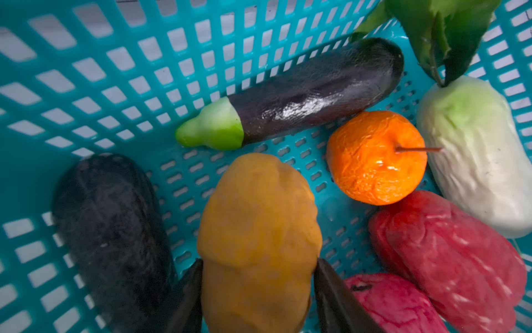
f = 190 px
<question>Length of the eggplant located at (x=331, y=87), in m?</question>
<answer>Around 0.151 meters.</answer>
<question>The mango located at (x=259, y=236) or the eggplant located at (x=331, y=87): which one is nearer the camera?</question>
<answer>The mango.</answer>
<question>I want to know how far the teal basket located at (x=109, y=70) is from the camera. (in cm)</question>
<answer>Around 6.8 centimeters.</answer>
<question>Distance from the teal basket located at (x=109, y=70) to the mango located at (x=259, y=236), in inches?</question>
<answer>Around 3.2 inches.</answer>
